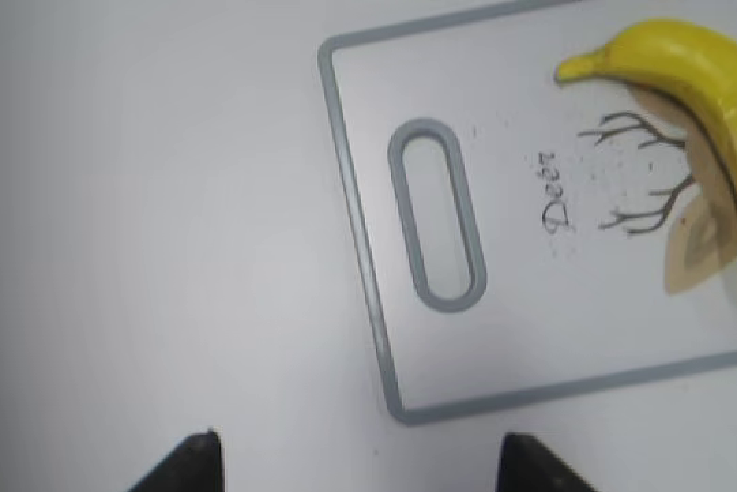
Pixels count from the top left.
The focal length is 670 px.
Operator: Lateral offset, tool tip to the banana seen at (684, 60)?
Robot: Estimate: 17 cm right.
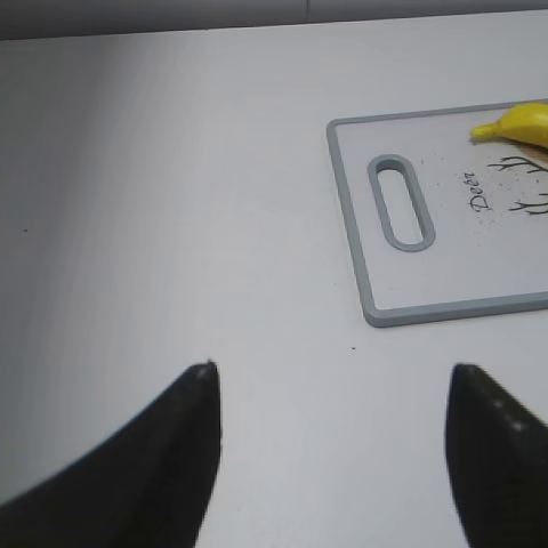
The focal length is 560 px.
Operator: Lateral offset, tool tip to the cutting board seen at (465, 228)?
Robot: Estimate: 11 cm right.
